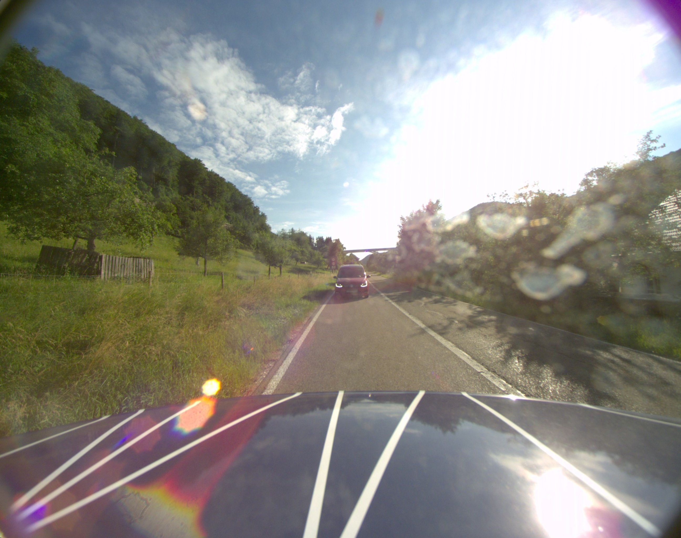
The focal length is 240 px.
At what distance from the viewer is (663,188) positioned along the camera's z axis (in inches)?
407

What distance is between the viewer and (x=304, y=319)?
7.91 metres

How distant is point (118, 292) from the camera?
5927 mm

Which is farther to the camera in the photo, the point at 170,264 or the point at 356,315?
the point at 170,264

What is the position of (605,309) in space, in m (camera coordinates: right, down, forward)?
(8.56, 1.21, 7.76)

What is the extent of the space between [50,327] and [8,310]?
5.03ft

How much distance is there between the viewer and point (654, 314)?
6759mm

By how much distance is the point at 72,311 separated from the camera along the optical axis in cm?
489

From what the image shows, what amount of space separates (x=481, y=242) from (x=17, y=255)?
26937 millimetres

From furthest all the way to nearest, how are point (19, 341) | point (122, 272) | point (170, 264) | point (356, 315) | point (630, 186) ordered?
point (170, 264), point (630, 186), point (122, 272), point (356, 315), point (19, 341)

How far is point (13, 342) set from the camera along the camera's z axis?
3.44 m

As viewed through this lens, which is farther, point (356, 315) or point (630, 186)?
point (630, 186)

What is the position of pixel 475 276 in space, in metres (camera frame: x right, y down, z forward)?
(10.94, 0.40, 19.55)

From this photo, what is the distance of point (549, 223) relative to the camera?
9.31 meters

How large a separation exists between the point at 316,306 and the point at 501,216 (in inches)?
524

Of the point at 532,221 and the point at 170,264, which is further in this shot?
the point at 170,264

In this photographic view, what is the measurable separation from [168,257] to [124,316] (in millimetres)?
27896

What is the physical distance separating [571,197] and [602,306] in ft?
37.0

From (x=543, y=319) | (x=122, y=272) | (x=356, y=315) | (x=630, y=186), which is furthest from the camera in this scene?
(x=630, y=186)

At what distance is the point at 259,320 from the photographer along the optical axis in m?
7.27

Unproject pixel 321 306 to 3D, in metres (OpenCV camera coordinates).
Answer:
(-0.91, 1.59, 10.95)

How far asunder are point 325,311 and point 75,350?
687cm

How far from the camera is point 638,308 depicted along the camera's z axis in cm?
717
